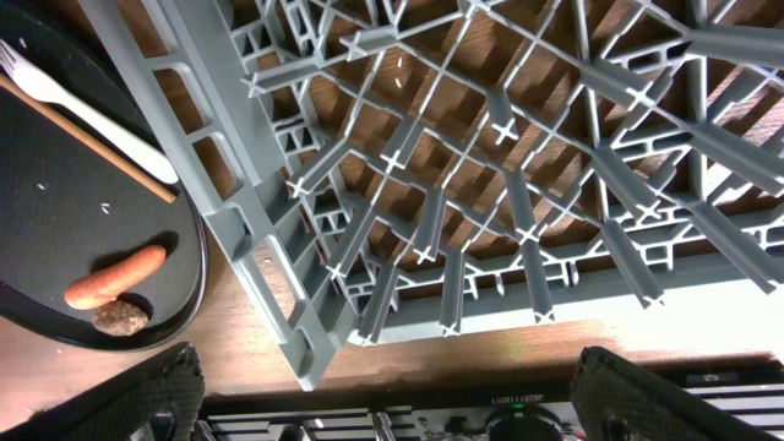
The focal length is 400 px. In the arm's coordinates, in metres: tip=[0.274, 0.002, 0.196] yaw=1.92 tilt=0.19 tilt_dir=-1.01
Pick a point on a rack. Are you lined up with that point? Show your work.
Rack: at (404, 184)
Spot straight below the gripper: (444, 141)
Offset right in the picture ≈ -0.026 m
Offset up in the picture ≈ -0.033 m
Picture right, in the arm's axes = (cos(yaw), sin(yaw)) = (cos(1.92), sin(1.92)) = (-0.342, 0.940)
Picture up, in the arm's axes = (-sin(yaw), cos(yaw)) = (-0.940, -0.342)
Move = offset right * picture right + offset up * picture up = -0.026 * (-0.342, 0.940) + (-0.033) * (-0.940, -0.342) = (0.040, -0.013) m
New position = tip + move = (0.274, 0.002) + (0.040, -0.013) = (0.314, -0.011) m
Distance to move = sqrt(0.040^2 + (-0.013)^2) = 0.042 m
Lined up (within 0.02 m)? 0.042 >= 0.02, so no
